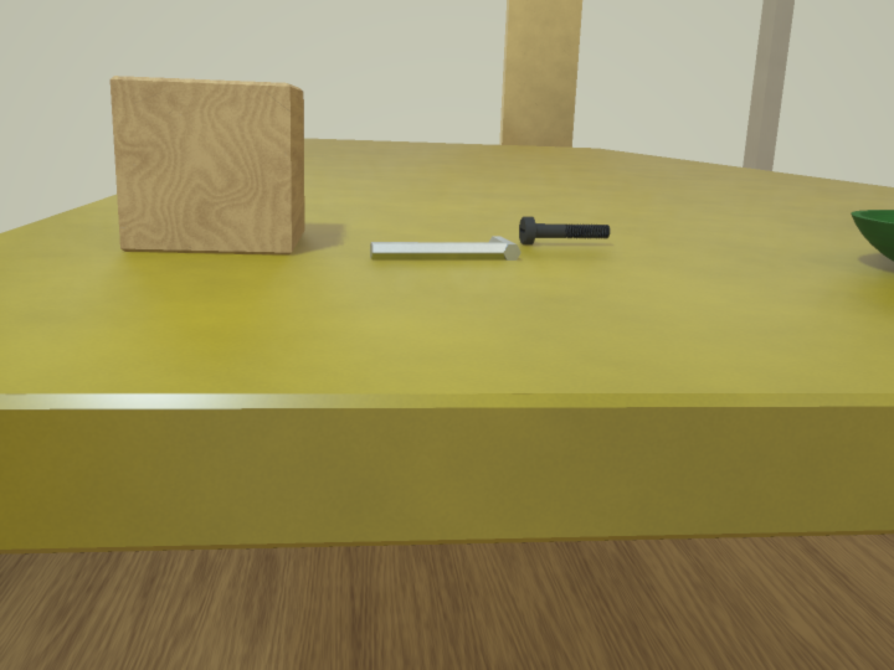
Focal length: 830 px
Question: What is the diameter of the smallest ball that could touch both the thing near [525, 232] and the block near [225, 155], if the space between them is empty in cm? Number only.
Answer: 9

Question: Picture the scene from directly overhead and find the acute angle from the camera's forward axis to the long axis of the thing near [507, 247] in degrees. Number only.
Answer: 77

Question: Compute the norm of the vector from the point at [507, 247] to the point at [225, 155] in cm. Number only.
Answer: 10

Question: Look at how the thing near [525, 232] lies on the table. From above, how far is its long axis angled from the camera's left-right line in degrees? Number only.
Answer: 11

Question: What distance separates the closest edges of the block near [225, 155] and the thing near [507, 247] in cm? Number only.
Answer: 3

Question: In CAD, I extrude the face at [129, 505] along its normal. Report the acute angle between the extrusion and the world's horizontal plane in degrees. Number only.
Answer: 0

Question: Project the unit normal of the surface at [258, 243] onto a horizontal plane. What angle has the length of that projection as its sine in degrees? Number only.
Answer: 90

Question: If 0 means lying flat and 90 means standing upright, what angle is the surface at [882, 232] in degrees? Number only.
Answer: 56

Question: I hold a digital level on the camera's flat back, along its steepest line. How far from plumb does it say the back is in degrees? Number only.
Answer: 15

